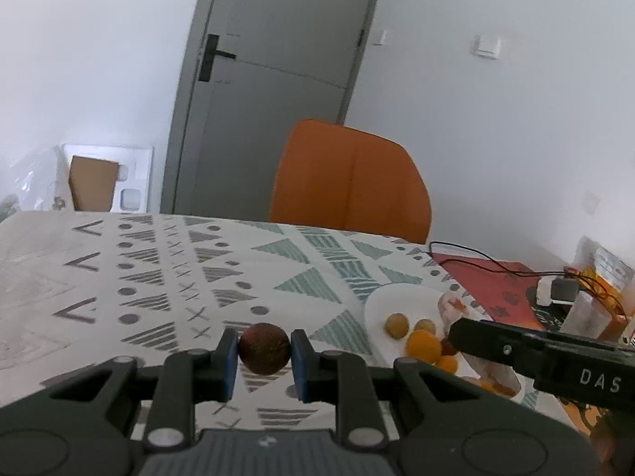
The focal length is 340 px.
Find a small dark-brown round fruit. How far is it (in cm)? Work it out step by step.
Position in the image: (263, 342)
Edges: (264, 323), (264, 374)
Span in the image = 374 - 323 = 51 px
Physical span ≈ 2.1 cm
Distance = focal length · physical span / span in the image = 340 · 2.1 / 51 = 14.0 cm
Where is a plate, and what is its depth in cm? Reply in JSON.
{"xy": [416, 301], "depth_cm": 37.7}
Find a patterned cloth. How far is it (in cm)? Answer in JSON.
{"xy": [59, 293], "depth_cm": 28.6}
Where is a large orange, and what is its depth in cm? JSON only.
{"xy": [424, 346], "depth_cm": 30.1}
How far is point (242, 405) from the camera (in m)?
0.24
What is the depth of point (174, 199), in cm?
167.5
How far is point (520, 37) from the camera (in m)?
0.69
